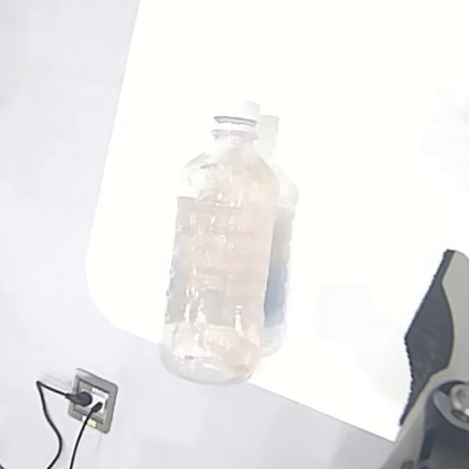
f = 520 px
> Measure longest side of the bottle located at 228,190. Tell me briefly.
About 18.6 cm, I think.
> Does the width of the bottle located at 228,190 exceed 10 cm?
no
